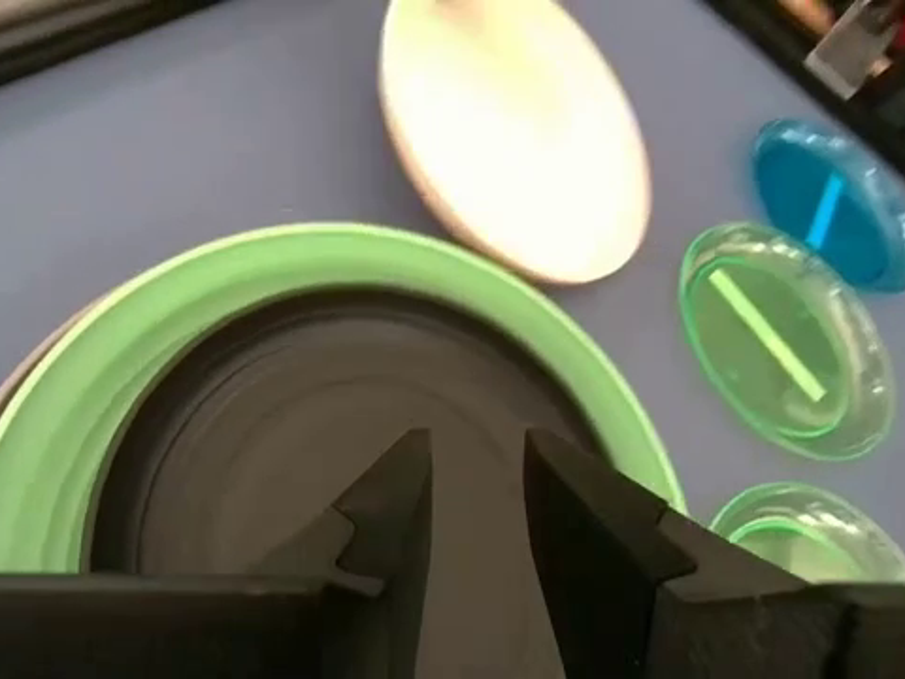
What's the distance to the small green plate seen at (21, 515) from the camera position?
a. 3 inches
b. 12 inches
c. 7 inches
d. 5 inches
c. 7 inches
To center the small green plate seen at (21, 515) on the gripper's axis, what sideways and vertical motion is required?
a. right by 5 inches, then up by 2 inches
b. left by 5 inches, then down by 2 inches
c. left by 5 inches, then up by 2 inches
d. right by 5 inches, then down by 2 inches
b. left by 5 inches, then down by 2 inches
